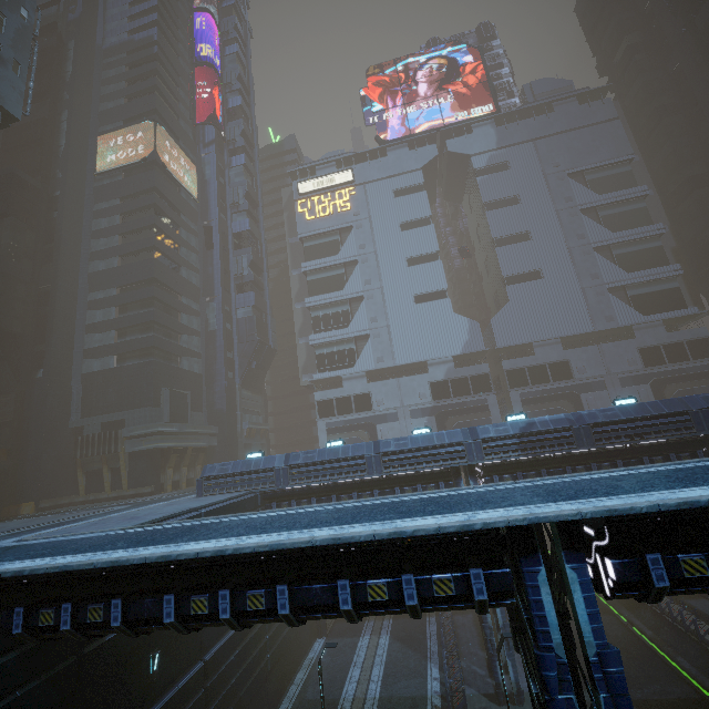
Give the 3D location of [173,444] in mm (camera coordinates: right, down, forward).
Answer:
(-18138, 9041, 35500)

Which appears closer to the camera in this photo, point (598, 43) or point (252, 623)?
point (252, 623)

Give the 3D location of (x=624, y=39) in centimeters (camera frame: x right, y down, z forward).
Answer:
(4157, -4857, 5462)

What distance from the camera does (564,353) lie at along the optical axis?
149 ft

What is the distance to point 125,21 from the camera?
51.0 m

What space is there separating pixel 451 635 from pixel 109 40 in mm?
81045

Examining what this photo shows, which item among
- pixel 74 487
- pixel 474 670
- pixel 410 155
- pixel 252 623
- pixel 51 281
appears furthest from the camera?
pixel 410 155

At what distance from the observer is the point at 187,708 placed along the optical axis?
13.9m

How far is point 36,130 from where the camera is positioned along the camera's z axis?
4319 cm

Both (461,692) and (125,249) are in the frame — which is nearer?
(461,692)

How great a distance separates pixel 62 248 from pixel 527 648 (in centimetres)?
5130

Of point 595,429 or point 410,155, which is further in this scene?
point 410,155

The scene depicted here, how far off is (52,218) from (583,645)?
181 feet

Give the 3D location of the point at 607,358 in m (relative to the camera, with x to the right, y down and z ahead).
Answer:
(31.60, 0.48, 44.25)

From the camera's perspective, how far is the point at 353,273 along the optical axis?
53.6 metres

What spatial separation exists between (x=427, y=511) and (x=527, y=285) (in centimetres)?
4722

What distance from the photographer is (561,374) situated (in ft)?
148

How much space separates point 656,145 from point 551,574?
220ft

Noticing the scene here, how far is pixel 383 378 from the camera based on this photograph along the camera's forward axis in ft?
170

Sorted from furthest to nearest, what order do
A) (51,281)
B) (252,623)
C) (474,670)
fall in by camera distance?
(51,281)
(474,670)
(252,623)

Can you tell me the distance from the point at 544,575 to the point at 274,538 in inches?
215

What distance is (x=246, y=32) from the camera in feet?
226

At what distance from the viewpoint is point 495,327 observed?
47.6m
